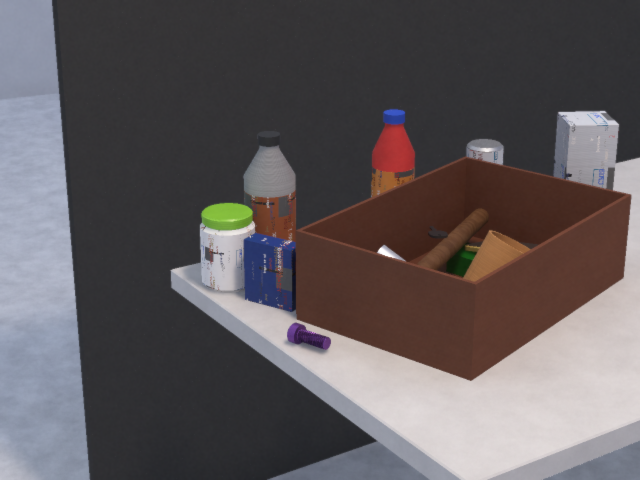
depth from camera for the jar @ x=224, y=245 about 5.3 ft
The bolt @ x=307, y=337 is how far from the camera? about 4.9 ft
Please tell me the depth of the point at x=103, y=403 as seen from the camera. about 7.0 ft
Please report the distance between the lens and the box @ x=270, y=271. about 5.2 ft
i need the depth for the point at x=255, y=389 about 7.5 ft
